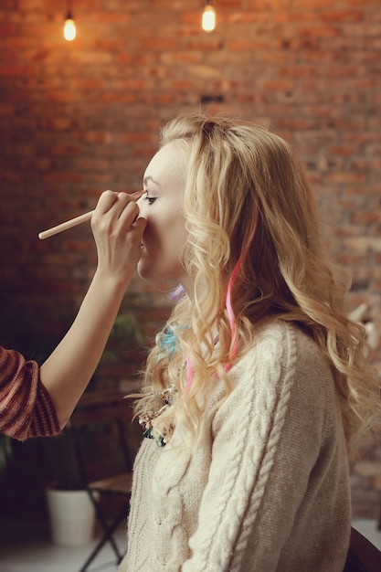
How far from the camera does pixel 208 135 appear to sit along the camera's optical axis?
1.11 m

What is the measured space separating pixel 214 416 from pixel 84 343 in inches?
9.2

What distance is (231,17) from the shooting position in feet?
10.9

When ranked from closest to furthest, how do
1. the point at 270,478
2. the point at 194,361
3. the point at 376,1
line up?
the point at 270,478
the point at 194,361
the point at 376,1

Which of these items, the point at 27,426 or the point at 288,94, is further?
the point at 288,94

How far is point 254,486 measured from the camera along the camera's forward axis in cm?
86

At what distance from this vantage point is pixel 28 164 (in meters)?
3.43

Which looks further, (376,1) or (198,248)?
(376,1)

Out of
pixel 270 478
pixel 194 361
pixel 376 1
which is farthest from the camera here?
pixel 376 1

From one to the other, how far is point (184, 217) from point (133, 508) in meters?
0.51

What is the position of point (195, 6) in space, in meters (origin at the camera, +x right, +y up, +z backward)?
(0.02, 1.36, -3.33)

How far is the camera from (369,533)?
10.4ft

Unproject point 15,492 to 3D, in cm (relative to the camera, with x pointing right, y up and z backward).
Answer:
(-85, -101, -334)

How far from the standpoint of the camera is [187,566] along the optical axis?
90cm

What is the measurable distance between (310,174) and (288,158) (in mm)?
2337

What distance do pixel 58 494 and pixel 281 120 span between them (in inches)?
80.7

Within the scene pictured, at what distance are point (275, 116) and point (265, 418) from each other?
2.68 meters

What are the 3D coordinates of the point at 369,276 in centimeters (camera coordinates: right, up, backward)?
(89, 5, -338)

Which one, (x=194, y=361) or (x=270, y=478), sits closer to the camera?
(x=270, y=478)

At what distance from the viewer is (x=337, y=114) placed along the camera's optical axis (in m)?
3.33

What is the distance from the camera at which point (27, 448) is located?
319cm

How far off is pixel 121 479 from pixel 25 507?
0.85m

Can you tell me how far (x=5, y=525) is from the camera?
3264 mm
